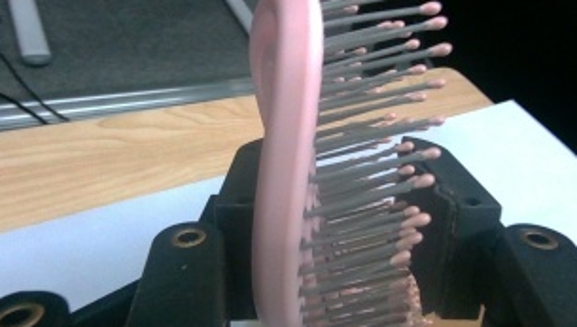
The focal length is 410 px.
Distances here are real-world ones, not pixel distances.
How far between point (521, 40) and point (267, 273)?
1.145m

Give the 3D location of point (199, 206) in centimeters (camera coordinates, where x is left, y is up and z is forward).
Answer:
(6.0, -3.0, 28.3)

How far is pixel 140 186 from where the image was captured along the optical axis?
30.3 centimetres

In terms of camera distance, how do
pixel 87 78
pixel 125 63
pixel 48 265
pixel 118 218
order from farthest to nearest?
pixel 125 63 > pixel 87 78 > pixel 118 218 > pixel 48 265

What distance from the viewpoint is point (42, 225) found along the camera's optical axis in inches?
9.62

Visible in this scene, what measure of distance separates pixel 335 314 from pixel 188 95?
49.18 inches

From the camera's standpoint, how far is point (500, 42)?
1.060m

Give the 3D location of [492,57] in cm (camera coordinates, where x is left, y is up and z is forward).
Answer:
(-55.7, 28.9, 109.5)

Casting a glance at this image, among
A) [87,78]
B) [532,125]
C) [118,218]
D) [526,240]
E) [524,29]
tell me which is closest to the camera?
[526,240]

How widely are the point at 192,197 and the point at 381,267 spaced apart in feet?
0.753

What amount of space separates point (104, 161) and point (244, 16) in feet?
4.587

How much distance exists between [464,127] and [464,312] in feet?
1.336

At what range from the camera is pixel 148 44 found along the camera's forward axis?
1367 millimetres

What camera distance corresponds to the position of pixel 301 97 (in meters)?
0.061

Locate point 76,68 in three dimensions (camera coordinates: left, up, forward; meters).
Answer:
(0.616, 0.276, 1.206)

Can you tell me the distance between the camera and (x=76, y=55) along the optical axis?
124.1 centimetres

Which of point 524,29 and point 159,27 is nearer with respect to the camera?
point 524,29

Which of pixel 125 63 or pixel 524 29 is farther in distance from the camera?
pixel 125 63

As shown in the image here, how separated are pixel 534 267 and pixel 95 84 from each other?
129.3 cm

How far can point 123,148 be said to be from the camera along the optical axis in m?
0.321

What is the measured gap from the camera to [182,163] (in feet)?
1.077

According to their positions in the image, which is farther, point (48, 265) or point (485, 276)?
point (48, 265)

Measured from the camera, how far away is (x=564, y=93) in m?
0.910
